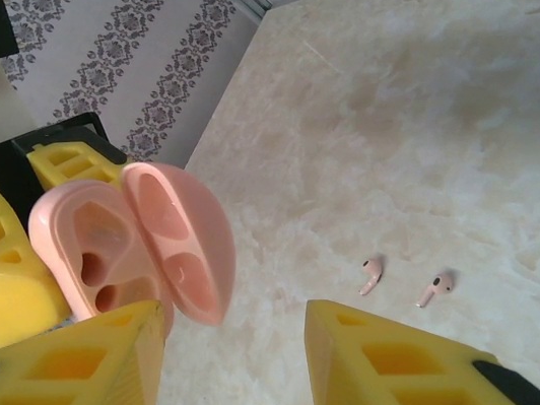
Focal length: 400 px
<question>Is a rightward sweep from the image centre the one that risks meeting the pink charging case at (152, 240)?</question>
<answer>no</answer>
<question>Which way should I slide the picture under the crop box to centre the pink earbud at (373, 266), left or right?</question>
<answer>left</answer>
